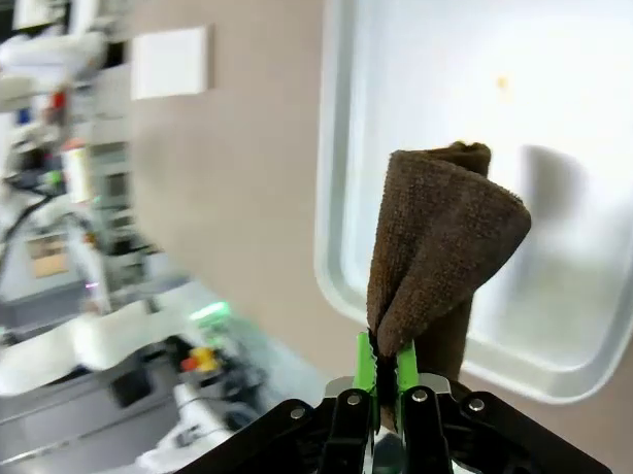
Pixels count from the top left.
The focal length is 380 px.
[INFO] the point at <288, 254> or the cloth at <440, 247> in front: the cloth at <440, 247>
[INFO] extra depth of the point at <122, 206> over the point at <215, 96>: 159 cm
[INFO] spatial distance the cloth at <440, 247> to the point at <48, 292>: 509 cm
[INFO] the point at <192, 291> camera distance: 90 cm
